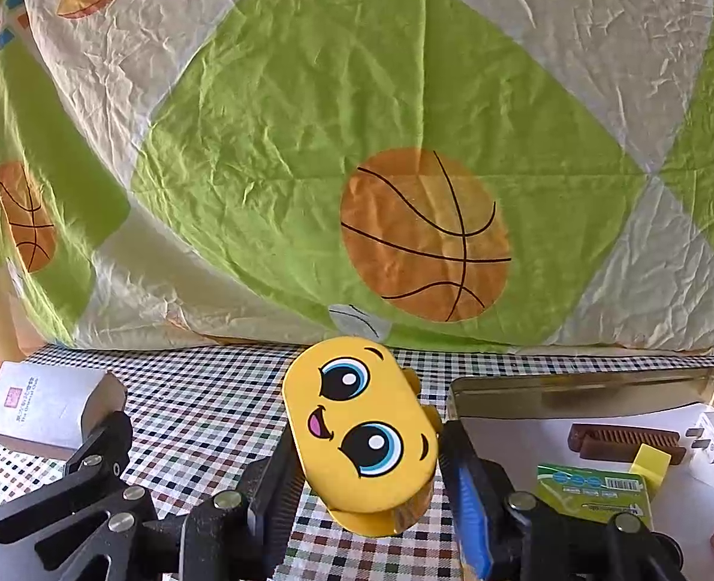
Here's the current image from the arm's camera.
pixel (388, 209) behind pixel (271, 511) (depth): 24.8cm
pixel (283, 318) behind pixel (349, 359) (depth): 27.6cm
lens-to-pixel (594, 286) distance: 31.9cm
pixel (376, 207) range from camera: 31.9cm
